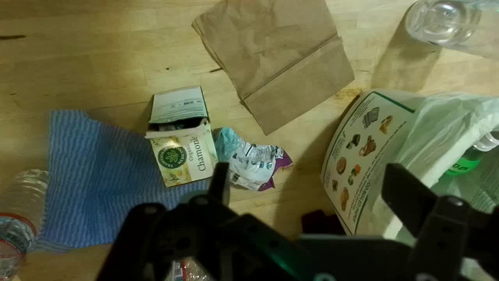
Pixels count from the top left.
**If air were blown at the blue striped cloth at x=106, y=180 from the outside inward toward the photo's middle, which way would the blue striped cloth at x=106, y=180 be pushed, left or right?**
Right.

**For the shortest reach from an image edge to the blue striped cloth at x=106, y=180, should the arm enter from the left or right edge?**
Left.

